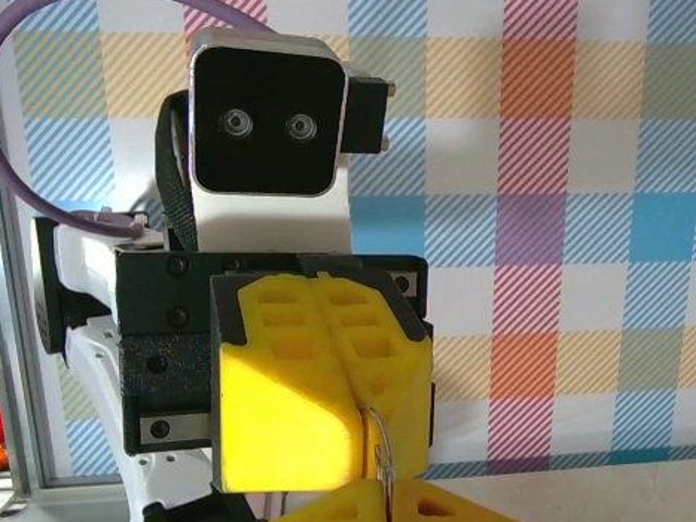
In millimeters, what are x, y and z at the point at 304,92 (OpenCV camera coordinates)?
(-12, -47, 167)

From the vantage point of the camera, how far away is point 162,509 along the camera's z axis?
384 mm

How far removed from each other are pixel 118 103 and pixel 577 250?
55.6cm

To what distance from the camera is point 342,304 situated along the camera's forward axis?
15.4 cm

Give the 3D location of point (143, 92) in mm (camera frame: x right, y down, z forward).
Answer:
(-218, -179, 648)

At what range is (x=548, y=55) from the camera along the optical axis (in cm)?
66.8

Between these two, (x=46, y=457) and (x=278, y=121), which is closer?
(x=278, y=121)

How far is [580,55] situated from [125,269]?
0.647 metres

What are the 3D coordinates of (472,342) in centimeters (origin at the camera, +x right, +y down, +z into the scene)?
(15.6, 10.3, 72.1)

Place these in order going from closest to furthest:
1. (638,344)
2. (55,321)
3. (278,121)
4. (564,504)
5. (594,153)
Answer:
1. (278,121)
2. (55,321)
3. (564,504)
4. (594,153)
5. (638,344)

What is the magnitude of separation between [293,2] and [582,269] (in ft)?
1.503

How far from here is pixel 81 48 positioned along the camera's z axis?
637 mm

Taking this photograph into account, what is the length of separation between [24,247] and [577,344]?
0.668m

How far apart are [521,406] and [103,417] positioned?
0.506 m

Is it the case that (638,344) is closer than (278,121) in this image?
No

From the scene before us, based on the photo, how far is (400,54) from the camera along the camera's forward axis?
0.657 meters

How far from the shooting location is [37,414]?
69.0cm

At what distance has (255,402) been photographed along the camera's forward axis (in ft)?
0.383

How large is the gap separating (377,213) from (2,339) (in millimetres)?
443

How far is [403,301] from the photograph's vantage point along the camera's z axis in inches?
6.21

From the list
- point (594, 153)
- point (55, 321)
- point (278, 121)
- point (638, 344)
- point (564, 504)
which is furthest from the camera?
point (638, 344)

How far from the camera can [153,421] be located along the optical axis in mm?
178

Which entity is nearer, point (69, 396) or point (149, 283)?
point (149, 283)
